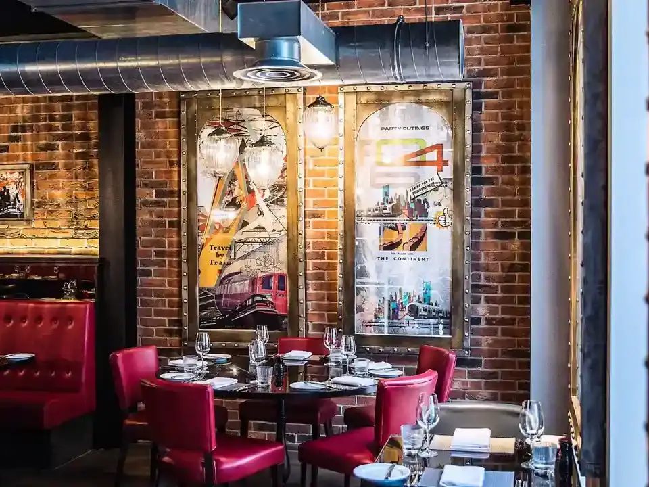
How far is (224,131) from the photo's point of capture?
18.6 feet

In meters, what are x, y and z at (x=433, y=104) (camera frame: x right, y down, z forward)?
(0.76, -0.98, 5.54)

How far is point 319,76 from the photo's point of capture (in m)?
4.55

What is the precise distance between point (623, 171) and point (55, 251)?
5710 mm

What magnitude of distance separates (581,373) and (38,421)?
4487 millimetres

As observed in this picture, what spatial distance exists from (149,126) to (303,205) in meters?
1.39

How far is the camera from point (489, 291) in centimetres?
553

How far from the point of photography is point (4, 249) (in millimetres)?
6903

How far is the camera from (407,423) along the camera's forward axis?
3947 millimetres

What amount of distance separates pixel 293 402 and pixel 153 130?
239cm

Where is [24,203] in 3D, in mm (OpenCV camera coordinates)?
(-2542, -341, 6787)

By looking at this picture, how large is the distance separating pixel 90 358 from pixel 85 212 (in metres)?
1.28

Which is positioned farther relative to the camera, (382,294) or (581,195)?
(382,294)

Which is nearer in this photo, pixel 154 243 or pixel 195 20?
pixel 195 20

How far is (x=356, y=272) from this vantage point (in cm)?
573

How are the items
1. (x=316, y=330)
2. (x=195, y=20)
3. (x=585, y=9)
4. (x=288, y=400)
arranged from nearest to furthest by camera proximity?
1. (x=585, y=9)
2. (x=195, y=20)
3. (x=288, y=400)
4. (x=316, y=330)

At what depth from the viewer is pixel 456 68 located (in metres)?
4.57

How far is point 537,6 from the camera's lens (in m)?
4.73

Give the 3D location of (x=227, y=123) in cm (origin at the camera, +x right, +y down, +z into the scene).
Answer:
(-73, -90, 596)

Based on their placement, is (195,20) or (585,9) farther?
(195,20)

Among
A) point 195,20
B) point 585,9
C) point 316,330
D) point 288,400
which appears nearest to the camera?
point 585,9

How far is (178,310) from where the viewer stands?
243 inches

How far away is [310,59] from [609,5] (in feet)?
8.54
